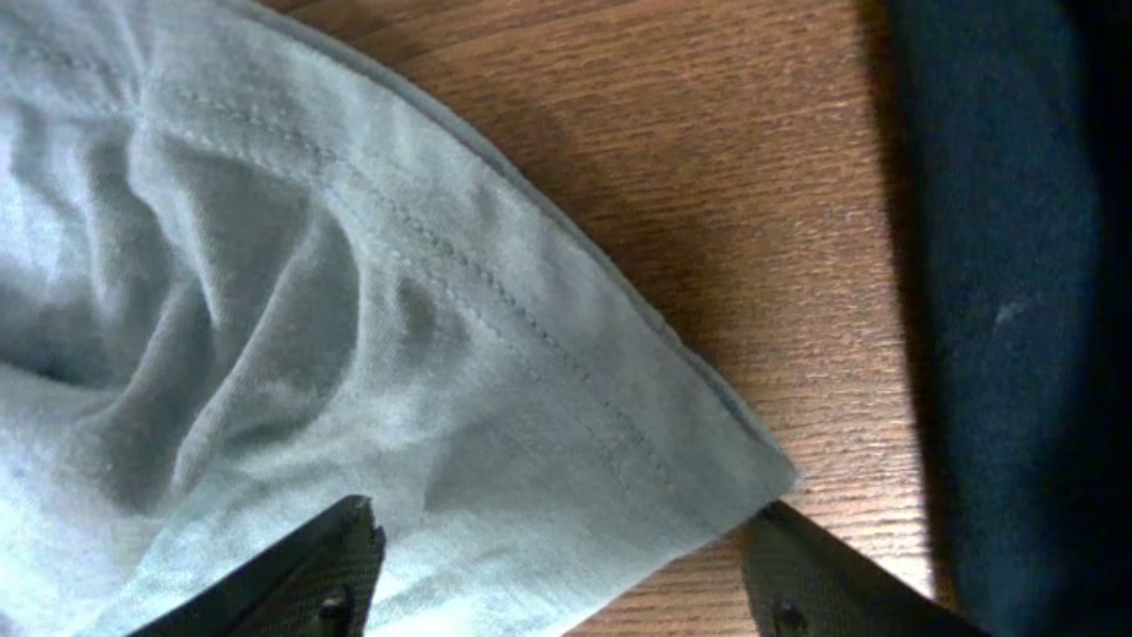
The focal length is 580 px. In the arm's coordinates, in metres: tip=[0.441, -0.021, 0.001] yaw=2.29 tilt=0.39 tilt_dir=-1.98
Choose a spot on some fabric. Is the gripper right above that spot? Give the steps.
Fabric: at (321, 321)
Going straight down, the gripper lands at: (565, 513)
Offset right in the picture ≈ -0.046 m
Offset up in the picture ≈ 0.032 m
Picture right, in the arm's axes = (cos(yaw), sin(yaw)) = (cos(2.29), sin(2.29)) = (-0.659, 0.752)
Picture up, in the arm's axes = (-sin(yaw), cos(yaw)) = (-0.752, -0.659)
Move = offset right × picture right + offset up × picture up = -0.046 × (-0.659, 0.752) + 0.032 × (-0.752, -0.659) = (0.006, -0.056) m
New position = tip + move = (0.441, -0.021) + (0.006, -0.056) = (0.447, -0.077) m
Length of the move = √(0.006² + (-0.056)²) = 0.056 m
Lined up (within 0.02 m)? 0.056 ≥ 0.02, so no
